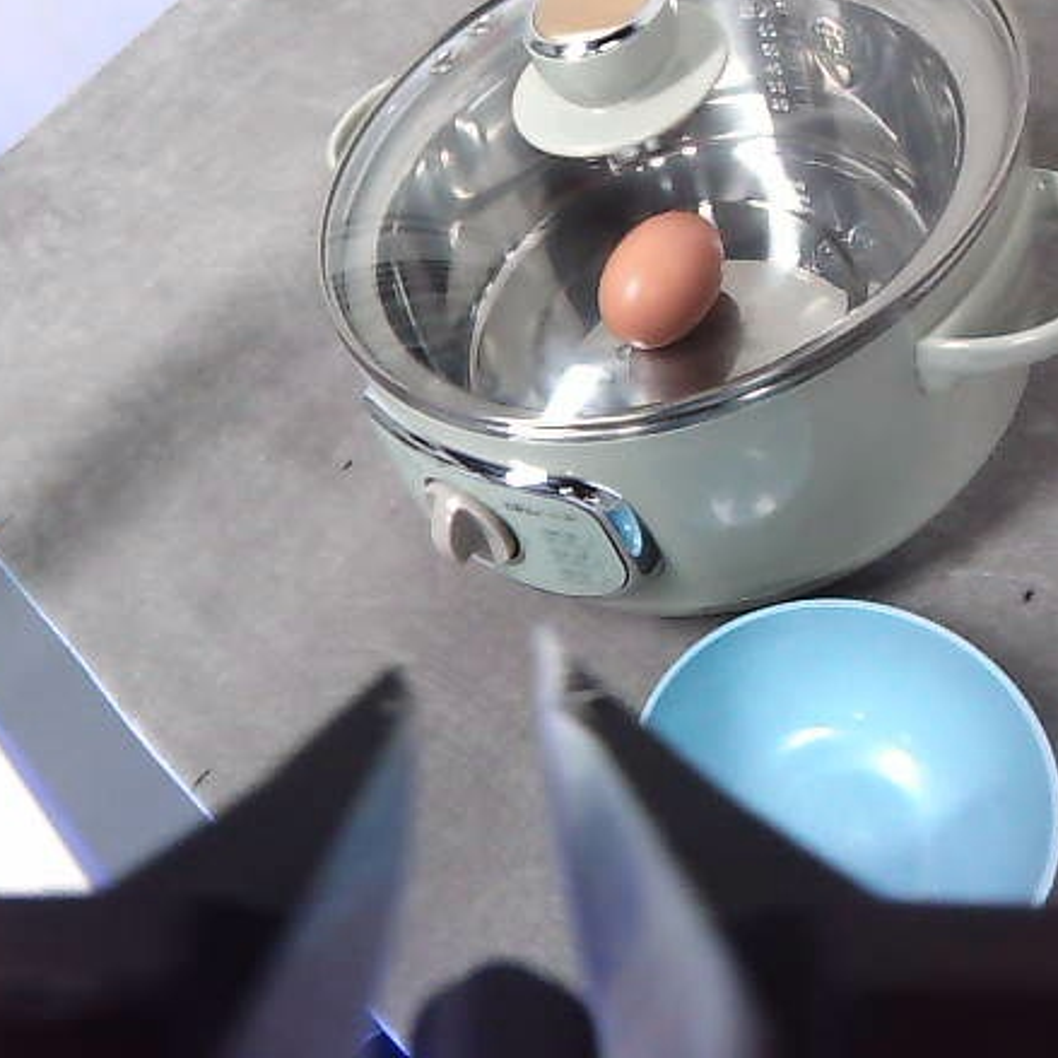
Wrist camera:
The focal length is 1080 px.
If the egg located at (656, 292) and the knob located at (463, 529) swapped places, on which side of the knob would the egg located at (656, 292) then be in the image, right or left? Left
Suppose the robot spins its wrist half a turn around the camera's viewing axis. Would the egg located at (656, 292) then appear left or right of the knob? Left
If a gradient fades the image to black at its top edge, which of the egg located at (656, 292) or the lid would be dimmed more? The lid
